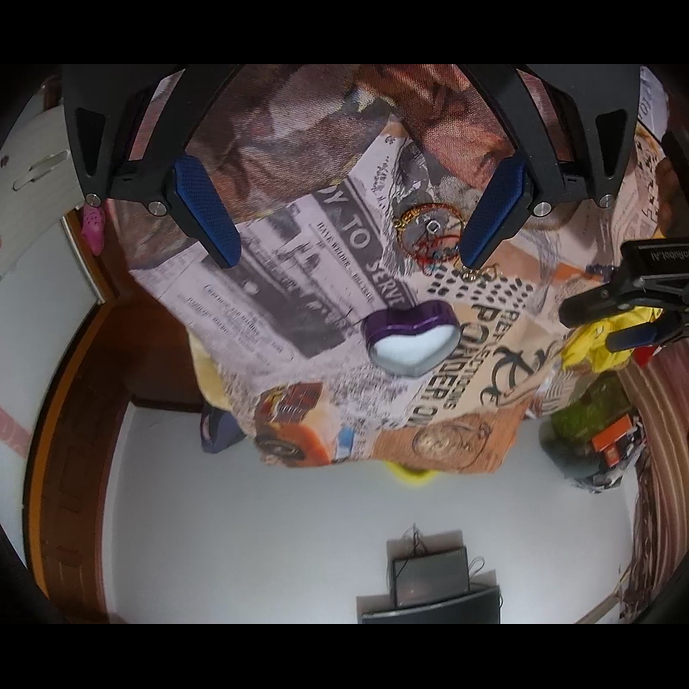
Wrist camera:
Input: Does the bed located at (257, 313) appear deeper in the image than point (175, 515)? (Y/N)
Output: N.
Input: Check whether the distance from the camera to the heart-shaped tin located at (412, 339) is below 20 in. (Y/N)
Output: Y.
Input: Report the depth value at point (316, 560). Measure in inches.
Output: 39.6 in.
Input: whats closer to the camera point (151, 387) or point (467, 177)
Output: Point (467, 177), by the look of it.
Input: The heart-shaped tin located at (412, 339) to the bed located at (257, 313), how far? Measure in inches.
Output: roughly 6.3 in
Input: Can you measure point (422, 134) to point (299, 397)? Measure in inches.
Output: They're about 15.7 in apart.
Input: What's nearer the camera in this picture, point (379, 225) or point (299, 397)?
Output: Point (379, 225) is nearer the lens.
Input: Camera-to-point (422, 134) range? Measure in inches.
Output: 5.0 in or so.
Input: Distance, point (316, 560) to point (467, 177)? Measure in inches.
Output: They're about 60.7 in apart.
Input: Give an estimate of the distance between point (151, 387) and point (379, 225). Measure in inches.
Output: Close to 79.3 in.
